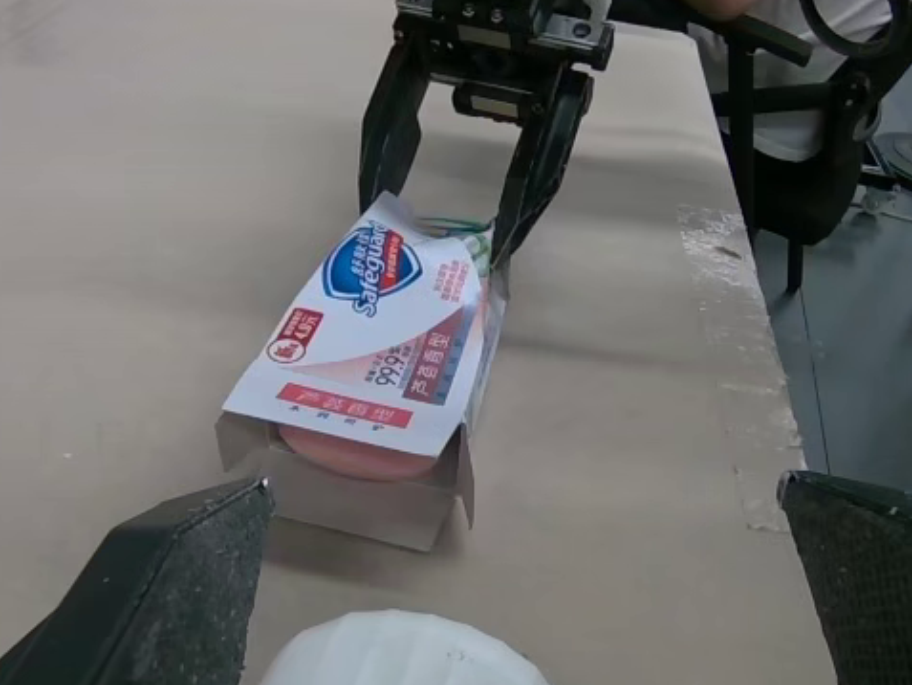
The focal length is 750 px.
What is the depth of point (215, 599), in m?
0.08
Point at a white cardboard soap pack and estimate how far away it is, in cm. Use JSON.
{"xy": [379, 353], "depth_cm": 20.3}
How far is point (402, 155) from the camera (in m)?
0.27
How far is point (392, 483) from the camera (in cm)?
19.1
